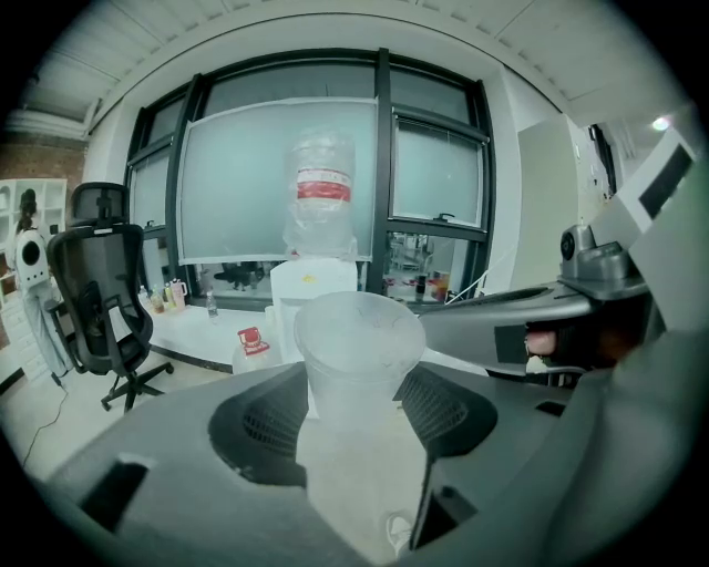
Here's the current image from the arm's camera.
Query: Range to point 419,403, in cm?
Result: 7.5 cm.
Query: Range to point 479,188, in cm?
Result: 107.3 cm.
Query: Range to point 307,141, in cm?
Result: 44.7 cm.
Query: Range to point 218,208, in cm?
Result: 98.4 cm.
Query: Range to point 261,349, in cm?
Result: 64.9 cm.
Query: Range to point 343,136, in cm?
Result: 48.1 cm.
